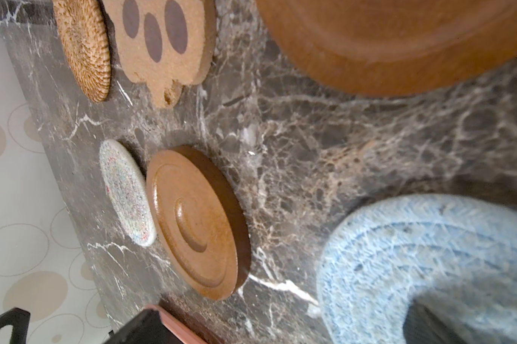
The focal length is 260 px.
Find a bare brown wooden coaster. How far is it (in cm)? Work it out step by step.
Position in the image: (194, 204)
Edge pixels: (172, 148), (227, 296)
Apparent size = √((227 - 172)² + (296 - 148)²) = 158 px
Physical size ≈ 9.9 cm
Depth = focal length · physical size / apparent size = 260 · 9.9 / 158 = 16.3 cm
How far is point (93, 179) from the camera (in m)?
0.345
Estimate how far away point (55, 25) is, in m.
0.269
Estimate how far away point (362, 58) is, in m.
0.077
